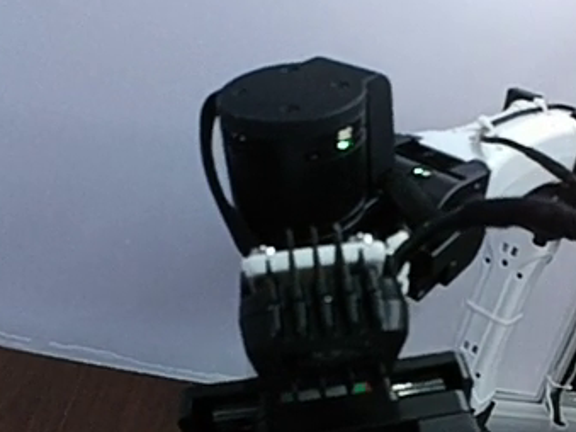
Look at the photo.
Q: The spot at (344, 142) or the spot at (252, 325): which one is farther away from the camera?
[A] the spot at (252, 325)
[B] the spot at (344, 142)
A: [B]
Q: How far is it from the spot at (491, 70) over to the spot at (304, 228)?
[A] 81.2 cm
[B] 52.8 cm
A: [B]
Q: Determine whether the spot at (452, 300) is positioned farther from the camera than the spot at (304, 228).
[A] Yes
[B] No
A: [A]
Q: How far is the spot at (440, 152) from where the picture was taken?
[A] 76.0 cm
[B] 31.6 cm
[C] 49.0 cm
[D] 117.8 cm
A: [B]
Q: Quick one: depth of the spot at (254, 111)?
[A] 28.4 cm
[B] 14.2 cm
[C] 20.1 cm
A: [C]
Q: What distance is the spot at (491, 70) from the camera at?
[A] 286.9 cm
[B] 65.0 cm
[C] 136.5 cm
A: [B]
